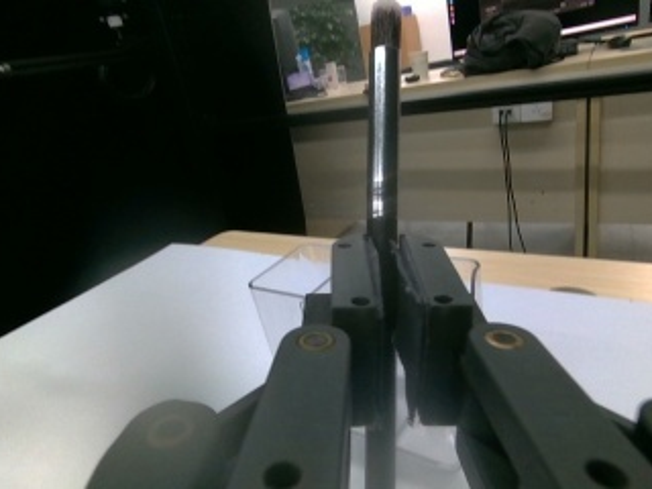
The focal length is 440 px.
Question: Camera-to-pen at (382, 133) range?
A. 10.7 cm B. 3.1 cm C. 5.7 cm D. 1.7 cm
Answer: A

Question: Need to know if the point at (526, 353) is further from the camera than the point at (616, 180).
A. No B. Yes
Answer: A

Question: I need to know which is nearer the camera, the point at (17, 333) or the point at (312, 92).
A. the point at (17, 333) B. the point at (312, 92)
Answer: A

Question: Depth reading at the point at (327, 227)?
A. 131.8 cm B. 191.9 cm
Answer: B

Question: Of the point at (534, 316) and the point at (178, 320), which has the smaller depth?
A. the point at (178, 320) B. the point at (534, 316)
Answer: B

